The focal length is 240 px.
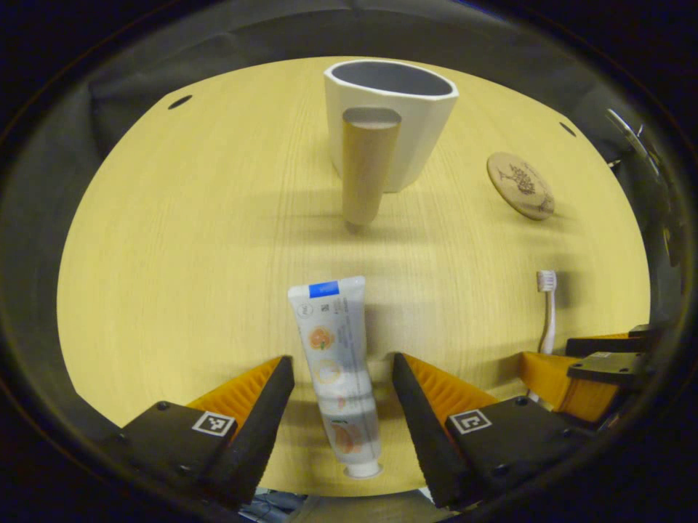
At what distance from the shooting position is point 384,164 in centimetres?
10.5

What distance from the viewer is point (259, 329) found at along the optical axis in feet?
0.525

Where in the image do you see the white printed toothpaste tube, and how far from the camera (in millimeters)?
(335, 369), 142 millimeters

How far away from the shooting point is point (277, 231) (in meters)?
0.185

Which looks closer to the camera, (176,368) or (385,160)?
(385,160)

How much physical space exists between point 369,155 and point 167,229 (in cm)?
21.9

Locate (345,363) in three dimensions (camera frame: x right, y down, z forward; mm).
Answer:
(-2, 79, 144)

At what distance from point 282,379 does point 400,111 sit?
196 millimetres

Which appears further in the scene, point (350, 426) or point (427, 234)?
point (427, 234)

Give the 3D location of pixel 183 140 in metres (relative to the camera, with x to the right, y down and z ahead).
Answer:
(-0.239, -0.204, 0.230)

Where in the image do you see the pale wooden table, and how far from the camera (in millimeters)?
(169, 276), 172 millimeters

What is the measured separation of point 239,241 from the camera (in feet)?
0.597

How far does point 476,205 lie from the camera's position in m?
0.197

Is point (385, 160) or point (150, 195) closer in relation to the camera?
point (385, 160)

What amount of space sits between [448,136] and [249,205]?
0.244m

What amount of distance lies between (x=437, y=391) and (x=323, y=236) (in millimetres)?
148

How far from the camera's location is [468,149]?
22.0 centimetres

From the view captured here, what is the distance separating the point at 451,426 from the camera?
62mm

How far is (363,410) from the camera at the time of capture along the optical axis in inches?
5.14
